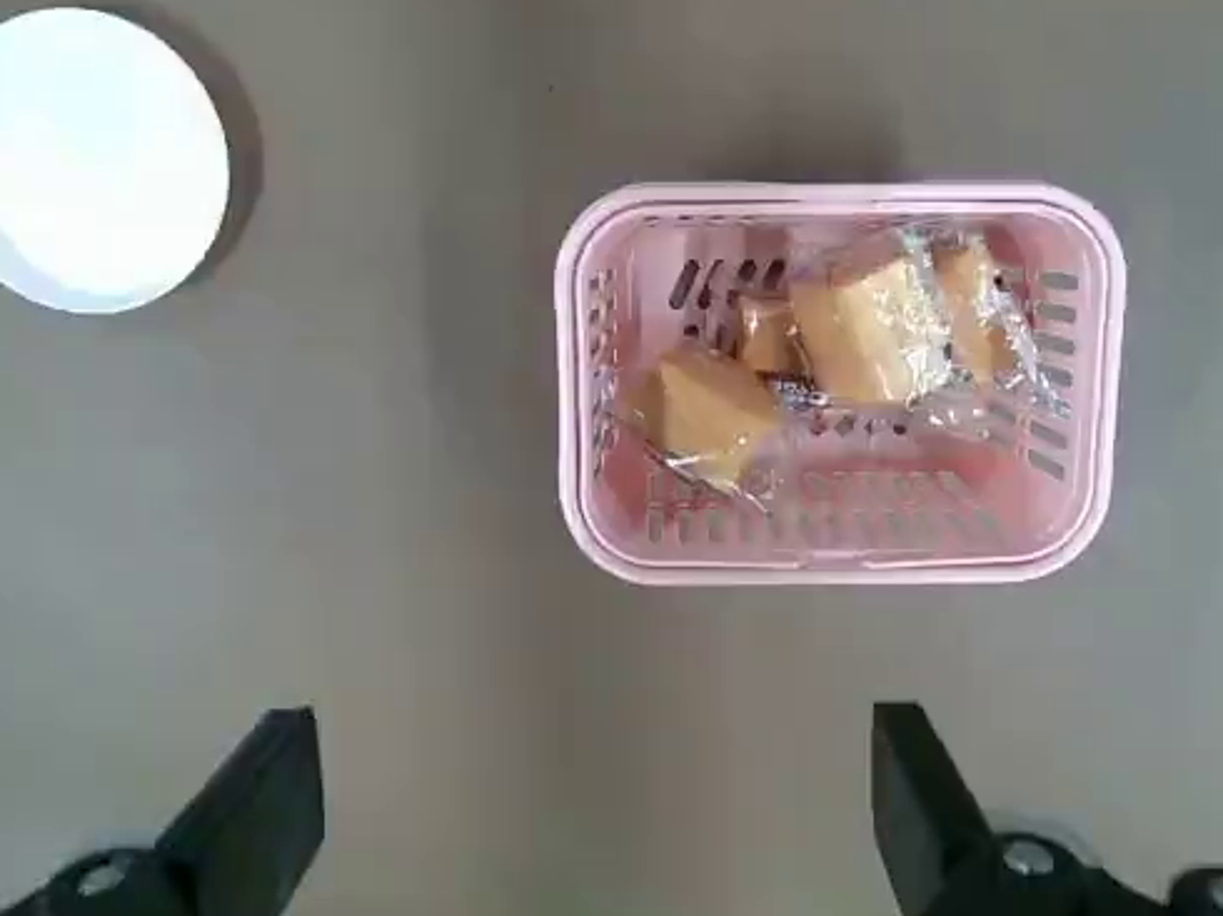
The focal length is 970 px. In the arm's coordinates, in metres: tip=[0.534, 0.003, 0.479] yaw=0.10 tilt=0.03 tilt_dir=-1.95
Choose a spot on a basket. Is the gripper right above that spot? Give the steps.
Basket: pixel (832, 383)
Going straight down, the gripper lands at: (653, 374)
Gap right in the image: about 0.102 m
Gap up in the image: about -0.009 m
Image right, in the arm's axes = (cos(yaw), sin(yaw)) = (cos(0.10), sin(0.10)) = (0.995, 0.100)
Image up, in the arm's axes = (-sin(yaw), cos(yaw)) = (-0.100, 0.995)
Move = gap right * image right + gap up * image up = 0.102 * (0.995, 0.100) + (-0.009) * (-0.100, 0.995) = (0.102, 0.001) m
Goal = tip + move = (0.534, 0.003) + (0.102, 0.001) = (0.636, 0.004) m
Distance to move = sqrt(0.102^2 + 0.001^2) = 0.102 m
Lined up (within 0.02 m)? 0.102 >= 0.02, so no
